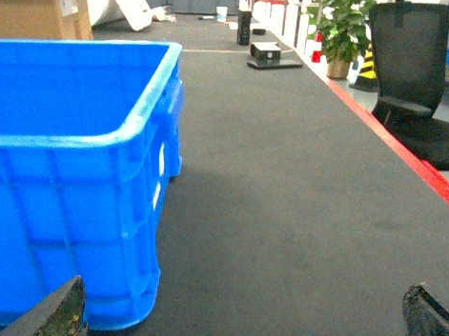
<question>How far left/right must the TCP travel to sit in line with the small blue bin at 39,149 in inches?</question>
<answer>4.3 inches to the left, more or less.</answer>
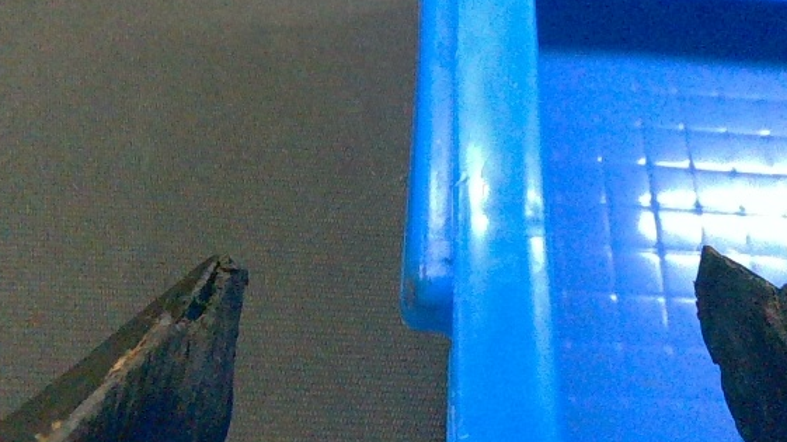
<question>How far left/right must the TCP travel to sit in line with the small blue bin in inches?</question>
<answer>4.1 inches to the right, more or less.</answer>
